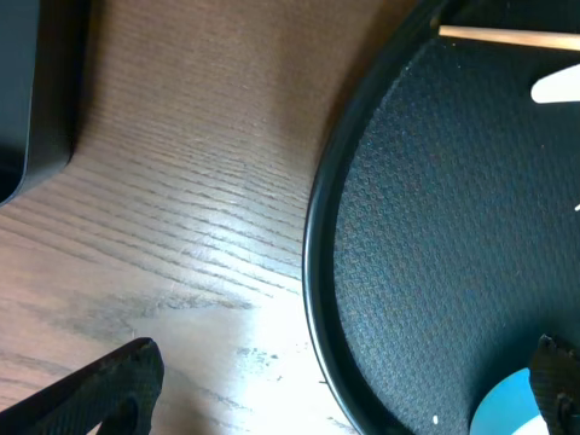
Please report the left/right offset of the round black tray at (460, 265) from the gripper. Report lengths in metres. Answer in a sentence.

Lining my fingers up with the round black tray at (460, 265) takes a sideways move of 0.065 metres to the right.

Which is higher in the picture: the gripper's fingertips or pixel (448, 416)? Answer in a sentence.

In the picture, the gripper's fingertips appear higher than pixel (448, 416).

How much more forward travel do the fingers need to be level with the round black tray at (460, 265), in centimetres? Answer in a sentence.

In the gripper's forward direction, the gap from the tips to the round black tray at (460, 265) measures 11.9 centimetres.

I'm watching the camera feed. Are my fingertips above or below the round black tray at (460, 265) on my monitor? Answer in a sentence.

In the image, the fingertips are below the round black tray at (460, 265).

